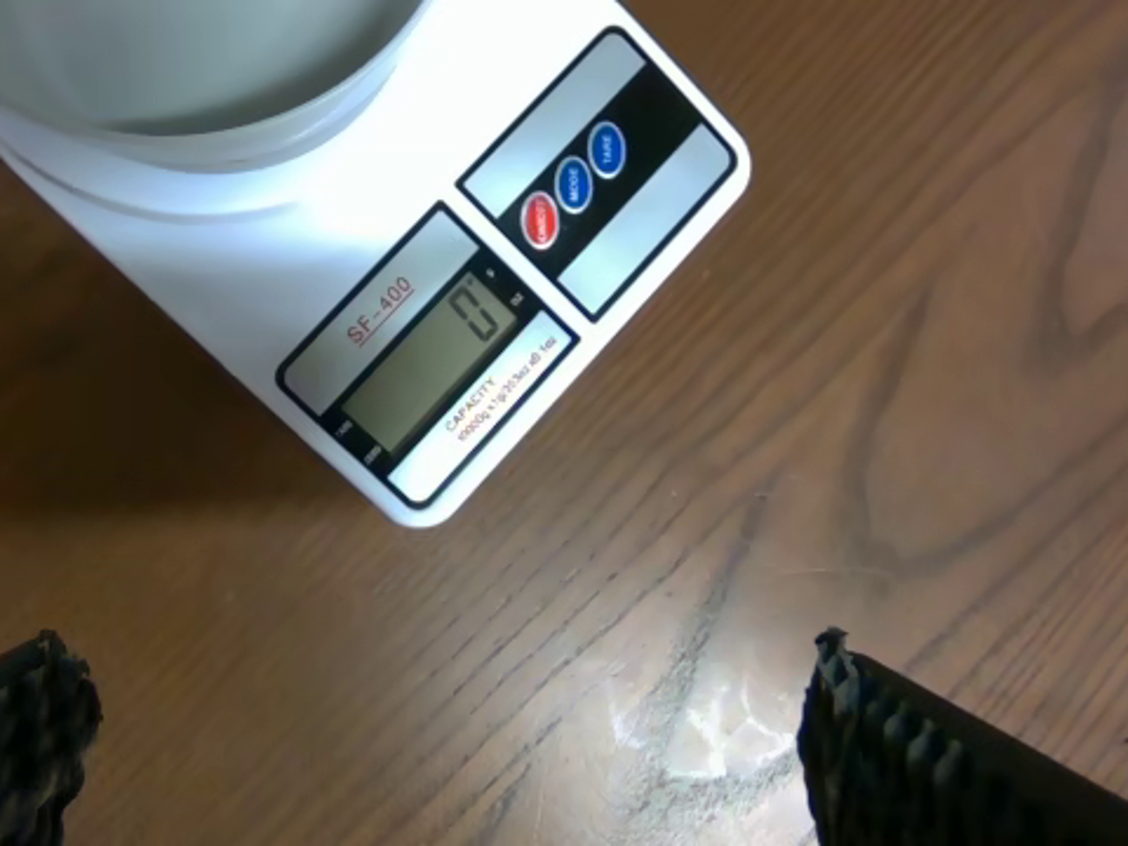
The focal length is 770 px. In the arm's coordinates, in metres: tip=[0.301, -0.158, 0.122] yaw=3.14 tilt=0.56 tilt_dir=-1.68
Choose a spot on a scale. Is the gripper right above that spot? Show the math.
Scale: at (410, 271)
Going straight down, the gripper lands at: (423, 584)
Gap right in the image ≈ -0.005 m
Gap up in the image ≈ 0.087 m
Image right, in the arm's axes = (cos(yaw), sin(yaw)) = (cos(3.14), sin(3.14)) = (-1.000, 0.002)
Image up, in the arm's axes = (-sin(yaw), cos(yaw)) = (-0.002, -1.000)
Move = gap right · image right + gap up · image up = -0.005 · (-1.000, 0.002) + 0.087 · (-0.002, -1.000) = (0.005, -0.087) m
Target = tip + move = (0.301, -0.158) + (0.005, -0.087) = (0.306, -0.245) m
Length of the move = √(0.005² + (-0.087)²) = 0.087 m
Lined up (within 0.02 m)? 0.087 ≥ 0.02, so no
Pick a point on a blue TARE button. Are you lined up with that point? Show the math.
Blue TARE button: at (607, 142)
Going straight down, the gripper lands at: (423, 584)
Gap right in the image ≈ 0.051 m
Gap up in the image ≈ 0.127 m
Image right, in the arm's axes = (cos(yaw), sin(yaw)) = (cos(3.14), sin(3.14)) = (-1.000, 0.002)
Image up, in the arm's axes = (-sin(yaw), cos(yaw)) = (-0.002, -1.000)
Move = gap right · image right + gap up · image up = 0.051 · (-1.000, 0.002) + 0.127 · (-0.002, -1.000) = (-0.051, -0.127) m
Target = tip + move = (0.301, -0.158) + (-0.051, -0.127) = (0.250, -0.285) m
Length of the move = √((-0.051)² + (-0.127)²) = 0.137 m
Lined up (within 0.02 m)? 0.137 ≥ 0.02, so no
